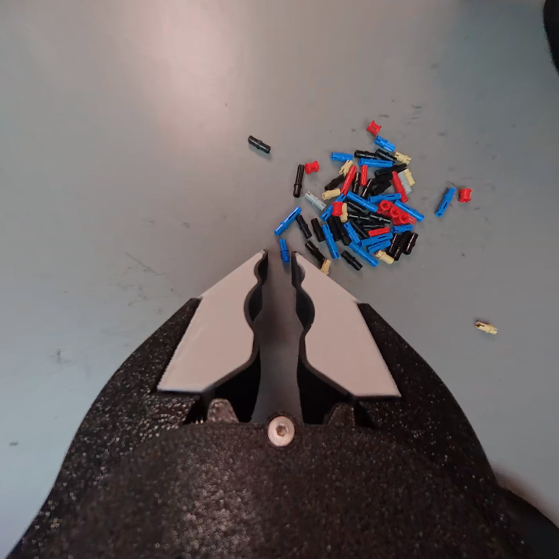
[request] Which object has the greater depth, the spot at (67, 216) or the spot at (141, 9)?
[reply] My answer is the spot at (141, 9).
[request] The spot at (325, 194) to the spot at (402, 216), how far? I need it in inches.
[reply] 2.2 inches or so.
[request] Distance of the spot at (413, 254) from camera < 2.7 inches?
[reply] No.
